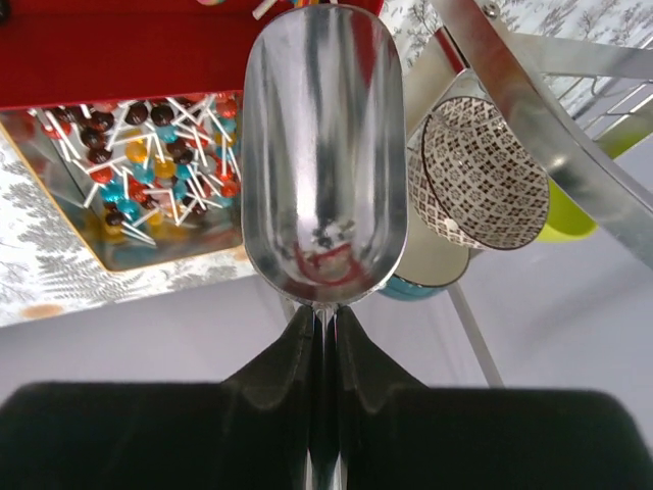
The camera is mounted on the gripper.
Q: Next, the distance between the surface at (63, 309) and the surface at (168, 345).
A) 13 cm
B) 22 cm
A: A) 13 cm
Q: Which is the closer of the two, the surface at (414, 280) or the surface at (63, 309)?
A) the surface at (63, 309)
B) the surface at (414, 280)
A: B) the surface at (414, 280)
Q: Distance from the surface at (251, 92) to the surface at (548, 139)?
A) 3 cm
B) 7 cm
C) 2 cm
D) 12 cm
A: D) 12 cm
Q: I need to know: is the surface at (548, 139) nearer the camera than the surface at (352, 102) is?
A) Yes
B) No
A: B) No
Q: need distance the surface at (352, 102) to the surface at (311, 251)
A) 12 cm
B) 8 cm
C) 5 cm
D) 3 cm
A: C) 5 cm
Q: Find out if the surface at (168, 345) is farther than 85 cm from the camera
A) No
B) Yes
A: A) No
